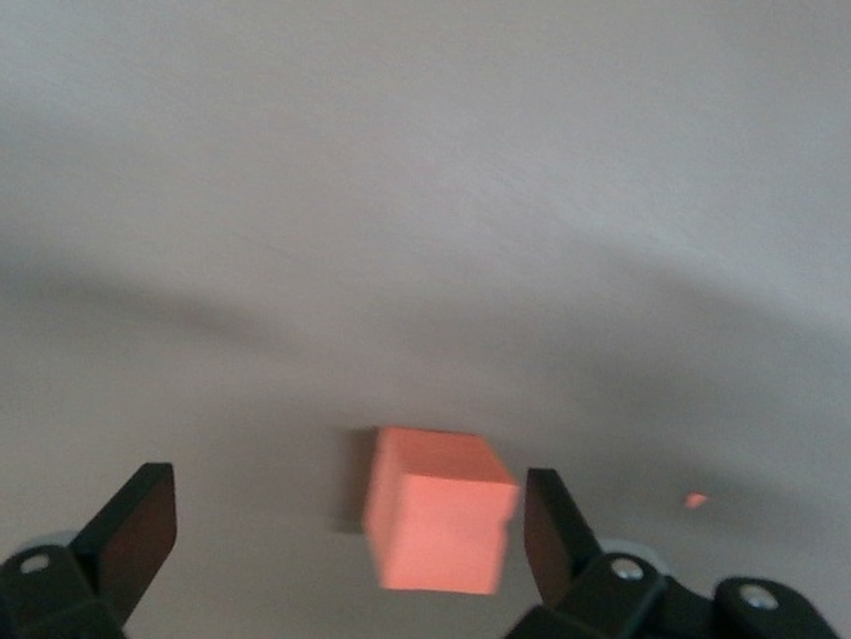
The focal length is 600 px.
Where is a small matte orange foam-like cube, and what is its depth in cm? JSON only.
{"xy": [443, 492], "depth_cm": 28.6}
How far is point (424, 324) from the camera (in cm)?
33.3
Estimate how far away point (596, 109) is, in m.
0.330
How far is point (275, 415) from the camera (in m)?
0.327
